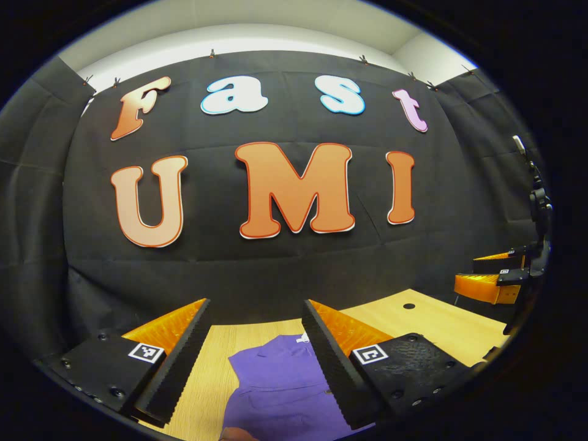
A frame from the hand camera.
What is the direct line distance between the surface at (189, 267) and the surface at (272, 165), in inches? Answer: 18.5 inches
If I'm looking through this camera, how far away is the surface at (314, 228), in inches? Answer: I'd estimate 24.3 inches.
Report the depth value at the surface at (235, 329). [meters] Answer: It's about 0.654 meters away.
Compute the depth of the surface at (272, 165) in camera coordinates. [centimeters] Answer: Approximately 53.9 centimeters.
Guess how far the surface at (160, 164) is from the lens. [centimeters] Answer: Its depth is about 46.3 centimeters.
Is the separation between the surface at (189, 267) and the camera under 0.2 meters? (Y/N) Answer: N
